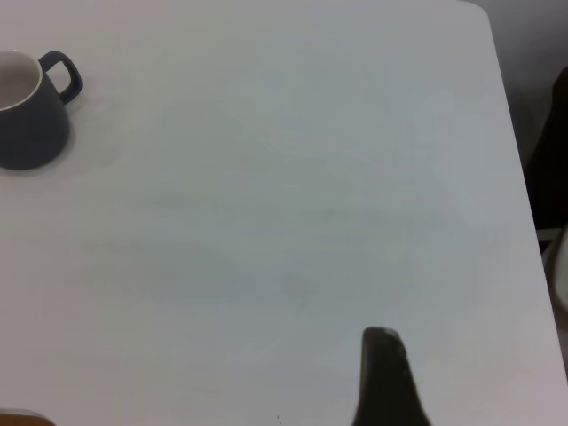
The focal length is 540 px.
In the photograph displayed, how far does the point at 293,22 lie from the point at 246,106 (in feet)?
0.474

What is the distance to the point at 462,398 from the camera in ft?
1.467

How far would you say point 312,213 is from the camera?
1.735ft

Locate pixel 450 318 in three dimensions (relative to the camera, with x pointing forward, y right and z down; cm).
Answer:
(48.1, 15.2, 8.9)

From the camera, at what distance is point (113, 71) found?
23.96 inches

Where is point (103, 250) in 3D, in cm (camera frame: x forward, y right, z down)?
(50.0, -16.2, 3.1)

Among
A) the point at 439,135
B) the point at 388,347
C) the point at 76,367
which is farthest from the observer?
the point at 439,135

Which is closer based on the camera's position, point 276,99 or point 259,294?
point 259,294

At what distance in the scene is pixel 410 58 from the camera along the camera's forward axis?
63.9 cm

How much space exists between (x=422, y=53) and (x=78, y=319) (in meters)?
0.476

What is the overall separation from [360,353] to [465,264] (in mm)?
135

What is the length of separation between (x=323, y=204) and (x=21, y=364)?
11.83 inches

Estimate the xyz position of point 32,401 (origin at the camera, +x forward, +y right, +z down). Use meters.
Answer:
(0.432, -0.196, 0.146)

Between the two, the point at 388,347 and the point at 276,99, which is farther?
the point at 276,99

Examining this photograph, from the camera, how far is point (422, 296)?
1.608ft

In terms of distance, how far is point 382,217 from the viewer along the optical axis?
1.736ft

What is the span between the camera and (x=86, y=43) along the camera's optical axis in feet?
2.057

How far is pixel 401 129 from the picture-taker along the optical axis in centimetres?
58.5

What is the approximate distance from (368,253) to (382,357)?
0.405m

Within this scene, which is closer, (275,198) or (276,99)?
(275,198)

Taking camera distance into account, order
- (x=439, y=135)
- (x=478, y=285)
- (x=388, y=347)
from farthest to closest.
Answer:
1. (x=439, y=135)
2. (x=478, y=285)
3. (x=388, y=347)

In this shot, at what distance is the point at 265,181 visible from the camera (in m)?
0.545

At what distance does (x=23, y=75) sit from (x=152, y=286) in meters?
0.232
